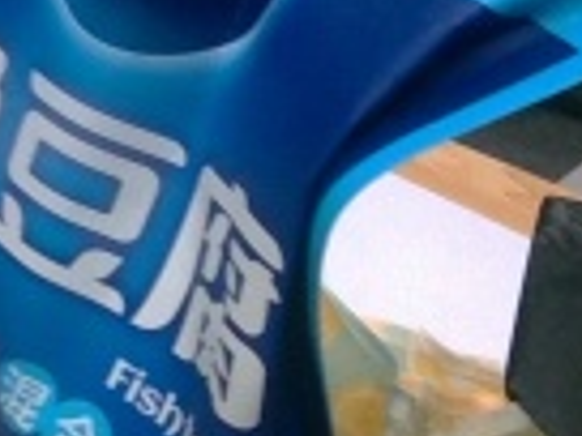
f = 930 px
camera-to-point at (378, 395) distance ... 0.28 metres
the point at (374, 275) camera range ... 0.41 metres
the point at (400, 117)/the point at (224, 66) closer to camera ... The point at (400, 117)
